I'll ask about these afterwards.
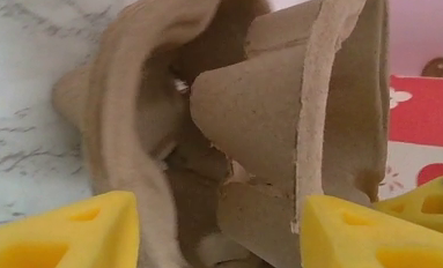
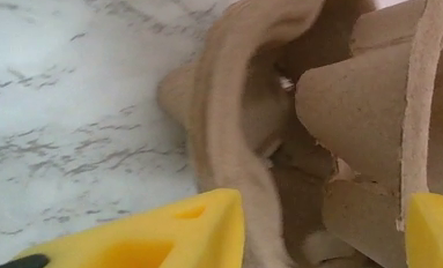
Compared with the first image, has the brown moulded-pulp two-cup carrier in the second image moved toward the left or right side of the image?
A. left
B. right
B
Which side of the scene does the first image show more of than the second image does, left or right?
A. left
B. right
B
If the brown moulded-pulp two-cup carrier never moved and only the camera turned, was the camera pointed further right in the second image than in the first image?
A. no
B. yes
A
